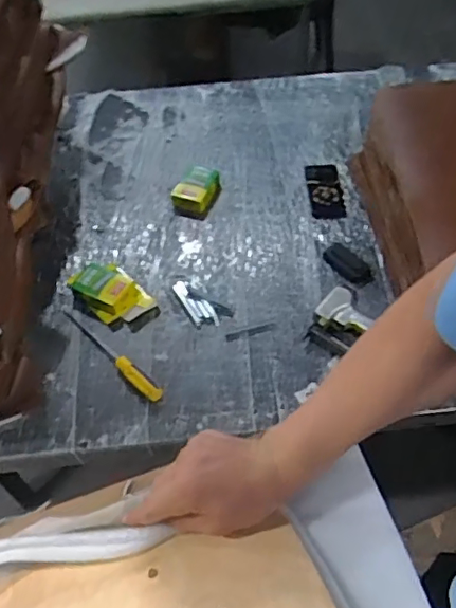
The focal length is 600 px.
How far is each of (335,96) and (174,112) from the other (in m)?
0.42

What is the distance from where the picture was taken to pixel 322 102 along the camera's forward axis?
159.2cm

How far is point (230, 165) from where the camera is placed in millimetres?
1443

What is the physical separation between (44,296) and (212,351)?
1.216 feet

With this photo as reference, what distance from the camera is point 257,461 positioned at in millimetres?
510

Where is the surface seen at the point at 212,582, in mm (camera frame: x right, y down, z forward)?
(-14, 243, 514)

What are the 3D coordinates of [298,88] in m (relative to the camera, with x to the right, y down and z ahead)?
(0.187, -0.566, 1.609)

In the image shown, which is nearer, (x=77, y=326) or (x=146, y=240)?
(x=77, y=326)

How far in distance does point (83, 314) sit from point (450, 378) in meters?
0.87

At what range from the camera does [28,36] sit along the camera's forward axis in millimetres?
1214

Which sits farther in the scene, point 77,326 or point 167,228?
point 167,228

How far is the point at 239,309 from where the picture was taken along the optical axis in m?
1.19

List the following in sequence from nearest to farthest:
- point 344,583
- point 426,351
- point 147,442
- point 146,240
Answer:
point 426,351 → point 344,583 → point 147,442 → point 146,240

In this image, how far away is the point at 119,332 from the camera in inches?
46.14

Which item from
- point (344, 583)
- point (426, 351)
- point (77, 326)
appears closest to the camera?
point (426, 351)

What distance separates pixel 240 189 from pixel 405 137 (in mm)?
381

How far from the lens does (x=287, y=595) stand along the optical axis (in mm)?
501

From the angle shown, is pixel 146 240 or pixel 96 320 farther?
pixel 146 240

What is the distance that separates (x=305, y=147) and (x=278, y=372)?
0.65 meters

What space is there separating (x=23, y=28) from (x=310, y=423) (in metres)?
1.03

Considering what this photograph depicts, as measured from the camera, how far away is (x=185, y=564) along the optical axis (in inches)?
20.77

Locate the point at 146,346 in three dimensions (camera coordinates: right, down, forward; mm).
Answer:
(-155, 81, 1150)

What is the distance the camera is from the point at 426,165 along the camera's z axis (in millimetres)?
1265
